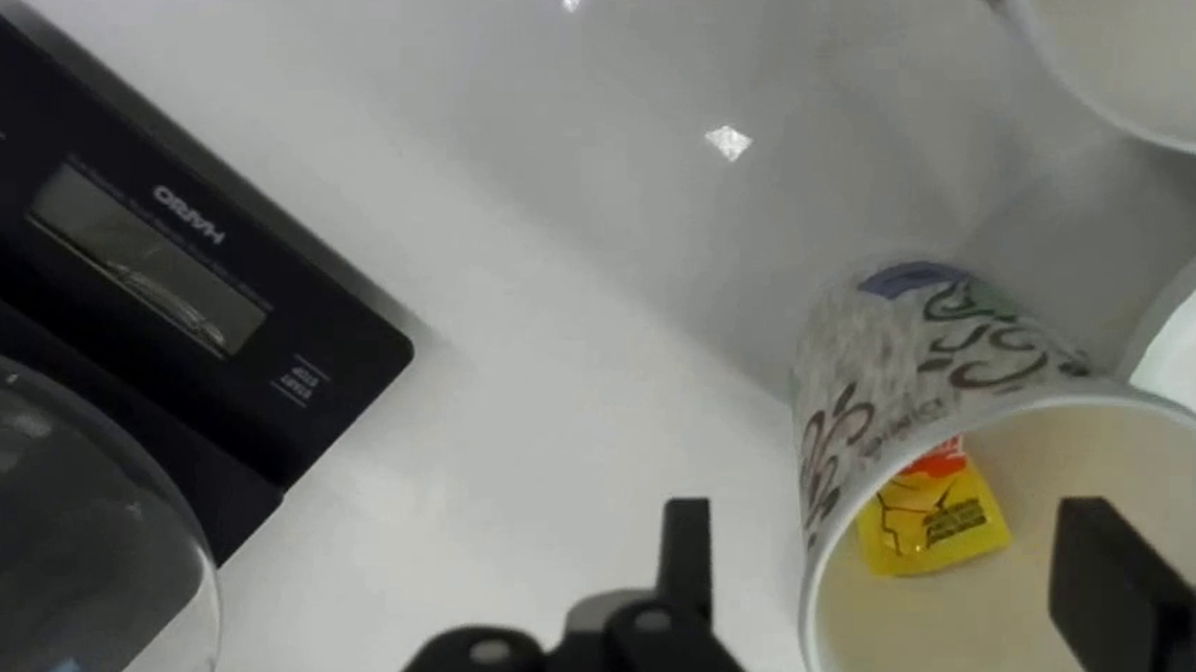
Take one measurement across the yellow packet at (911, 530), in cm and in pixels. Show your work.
True size ~ 3.3 cm
Edge pixels: (863, 558), (989, 488)
Size in pixels = sqrt((989 - 863)**2 + (558 - 488)**2) = 144 px
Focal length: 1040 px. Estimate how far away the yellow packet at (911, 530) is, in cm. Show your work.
Distance from the camera = focal length * true size / size in pixels = 1040 * 3.3 / 144 = 23.8 cm
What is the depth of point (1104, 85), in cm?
15.5
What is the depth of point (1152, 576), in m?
0.136
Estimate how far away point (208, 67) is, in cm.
24.2
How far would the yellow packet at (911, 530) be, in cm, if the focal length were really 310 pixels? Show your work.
Distance from the camera = focal length * true size / size in pixels = 310 * 3.3 / 144 = 7.1 cm
